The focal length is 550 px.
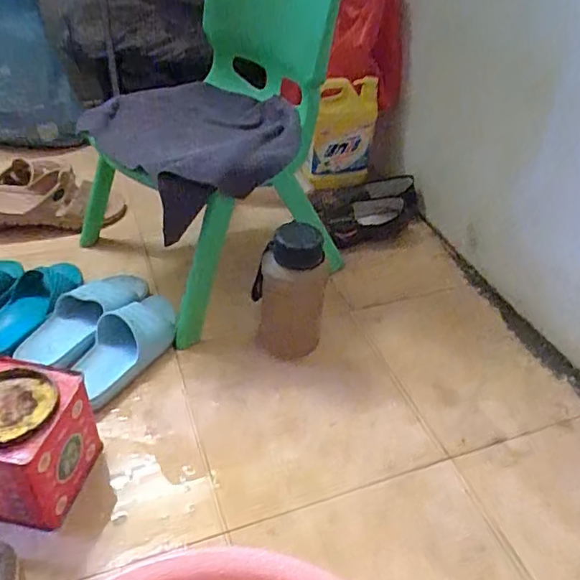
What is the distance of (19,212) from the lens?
1005 mm

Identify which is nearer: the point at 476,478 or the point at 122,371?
the point at 476,478

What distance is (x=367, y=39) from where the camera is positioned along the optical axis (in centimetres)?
117.9

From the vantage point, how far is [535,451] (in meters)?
0.734

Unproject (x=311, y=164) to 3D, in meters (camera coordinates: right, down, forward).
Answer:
(0.046, -0.270, 1.181)

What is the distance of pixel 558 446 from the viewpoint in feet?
2.429

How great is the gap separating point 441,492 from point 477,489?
4.8 centimetres

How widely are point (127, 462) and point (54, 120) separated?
92.3 centimetres

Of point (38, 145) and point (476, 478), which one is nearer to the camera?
point (476, 478)

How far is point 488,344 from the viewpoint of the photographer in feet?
2.963

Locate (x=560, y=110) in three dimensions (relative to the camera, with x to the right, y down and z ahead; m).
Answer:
(0.418, -0.277, 0.847)

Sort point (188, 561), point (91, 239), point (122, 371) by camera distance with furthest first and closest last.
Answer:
point (91, 239) > point (122, 371) > point (188, 561)

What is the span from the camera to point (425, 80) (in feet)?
3.812

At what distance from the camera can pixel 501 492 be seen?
0.681m

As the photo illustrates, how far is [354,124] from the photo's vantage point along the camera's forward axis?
3.911 feet

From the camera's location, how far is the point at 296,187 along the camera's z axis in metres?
1.162

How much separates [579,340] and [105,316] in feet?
2.373

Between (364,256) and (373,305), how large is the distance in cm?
13.6

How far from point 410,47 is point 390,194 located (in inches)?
11.73

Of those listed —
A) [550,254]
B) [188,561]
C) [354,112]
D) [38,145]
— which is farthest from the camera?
[38,145]

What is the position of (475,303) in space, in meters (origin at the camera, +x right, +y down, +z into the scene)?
(0.334, 0.025, 0.986)

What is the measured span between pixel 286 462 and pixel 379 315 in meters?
0.329

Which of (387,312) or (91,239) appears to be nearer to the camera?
(387,312)
